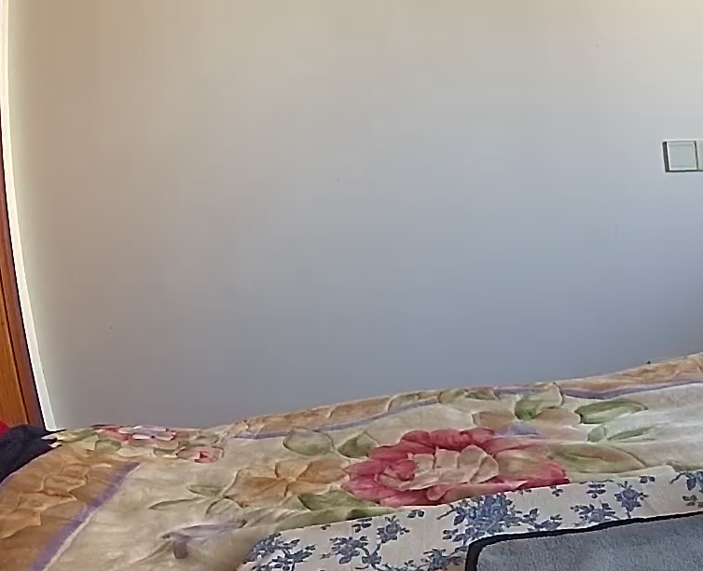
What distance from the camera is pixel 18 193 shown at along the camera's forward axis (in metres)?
1.986

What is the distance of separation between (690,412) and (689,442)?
0.126 m

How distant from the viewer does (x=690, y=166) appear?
1.724 meters

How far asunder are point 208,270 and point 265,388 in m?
0.369

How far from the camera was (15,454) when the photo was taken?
936 mm

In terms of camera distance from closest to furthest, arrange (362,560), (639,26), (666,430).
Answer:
(362,560) → (666,430) → (639,26)

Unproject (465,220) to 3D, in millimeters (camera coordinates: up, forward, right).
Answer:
(176, 1822, 296)

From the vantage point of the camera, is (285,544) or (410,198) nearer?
(285,544)

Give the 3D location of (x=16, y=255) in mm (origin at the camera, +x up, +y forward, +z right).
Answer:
(137, 1959, -1030)

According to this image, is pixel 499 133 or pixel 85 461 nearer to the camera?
pixel 85 461

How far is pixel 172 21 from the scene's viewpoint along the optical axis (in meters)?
1.877

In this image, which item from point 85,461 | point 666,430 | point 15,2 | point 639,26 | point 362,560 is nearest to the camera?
point 362,560

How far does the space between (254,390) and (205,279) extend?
341mm

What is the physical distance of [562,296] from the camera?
70.89 inches

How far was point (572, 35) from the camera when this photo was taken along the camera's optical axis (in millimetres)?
1741

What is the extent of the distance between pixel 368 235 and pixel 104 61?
967mm

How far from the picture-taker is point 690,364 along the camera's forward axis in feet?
3.377

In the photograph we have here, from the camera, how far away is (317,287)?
6.194 feet

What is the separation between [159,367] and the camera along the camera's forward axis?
197.0 centimetres

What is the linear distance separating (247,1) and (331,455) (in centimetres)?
141.5

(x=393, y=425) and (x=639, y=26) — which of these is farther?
(x=639, y=26)

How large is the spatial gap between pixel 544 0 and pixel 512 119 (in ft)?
1.181

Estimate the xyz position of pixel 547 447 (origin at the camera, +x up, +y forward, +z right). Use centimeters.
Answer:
(-20.5, 84.5, 25.0)
